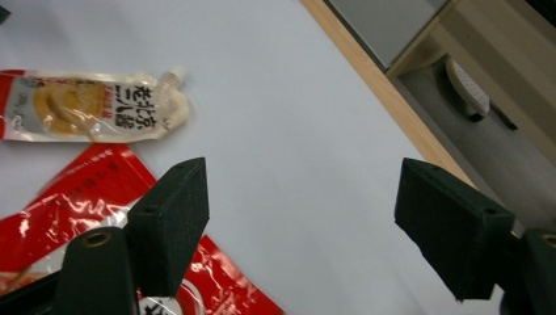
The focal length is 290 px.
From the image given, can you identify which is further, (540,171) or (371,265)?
(540,171)

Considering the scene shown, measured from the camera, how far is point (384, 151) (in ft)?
1.249

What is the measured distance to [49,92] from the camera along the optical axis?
239mm

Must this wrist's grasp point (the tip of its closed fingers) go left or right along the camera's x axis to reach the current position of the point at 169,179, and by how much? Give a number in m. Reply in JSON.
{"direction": "left", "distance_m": 0.040}

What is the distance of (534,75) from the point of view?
1064mm

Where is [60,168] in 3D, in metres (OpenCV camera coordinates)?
(-0.180, 0.010, 0.236)

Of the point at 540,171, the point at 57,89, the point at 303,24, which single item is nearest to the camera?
the point at 57,89

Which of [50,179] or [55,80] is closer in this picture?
[50,179]

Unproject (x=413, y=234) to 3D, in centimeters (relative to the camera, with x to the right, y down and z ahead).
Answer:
(4.4, 2.5, 9.1)

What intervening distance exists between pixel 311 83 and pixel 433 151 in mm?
226

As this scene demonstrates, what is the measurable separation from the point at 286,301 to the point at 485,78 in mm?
1359

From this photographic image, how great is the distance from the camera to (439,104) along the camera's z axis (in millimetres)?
1624

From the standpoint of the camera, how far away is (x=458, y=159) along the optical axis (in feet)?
4.724

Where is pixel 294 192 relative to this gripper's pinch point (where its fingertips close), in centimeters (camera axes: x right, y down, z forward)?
(0.9, 3.1, 19.0)

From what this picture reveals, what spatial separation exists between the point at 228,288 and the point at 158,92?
20.0 centimetres

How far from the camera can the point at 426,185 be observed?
0.084 meters

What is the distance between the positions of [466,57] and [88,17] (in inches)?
54.68

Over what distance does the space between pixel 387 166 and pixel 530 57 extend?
1122 mm

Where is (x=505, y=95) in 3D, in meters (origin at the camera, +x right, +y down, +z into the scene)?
(0.931, -0.253, 1.154)

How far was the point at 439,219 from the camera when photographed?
0.079 meters

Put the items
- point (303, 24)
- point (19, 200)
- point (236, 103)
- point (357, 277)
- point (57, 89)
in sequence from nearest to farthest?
point (19, 200), point (57, 89), point (357, 277), point (236, 103), point (303, 24)

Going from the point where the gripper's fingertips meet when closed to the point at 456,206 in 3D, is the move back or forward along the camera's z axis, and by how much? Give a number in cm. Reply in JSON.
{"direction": "back", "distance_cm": 4.0}

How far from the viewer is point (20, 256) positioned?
0.603 feet

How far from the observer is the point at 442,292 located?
0.307 m

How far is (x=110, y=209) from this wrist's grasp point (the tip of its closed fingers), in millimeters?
177

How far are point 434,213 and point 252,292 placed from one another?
0.193 meters

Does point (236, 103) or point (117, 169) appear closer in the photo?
point (117, 169)
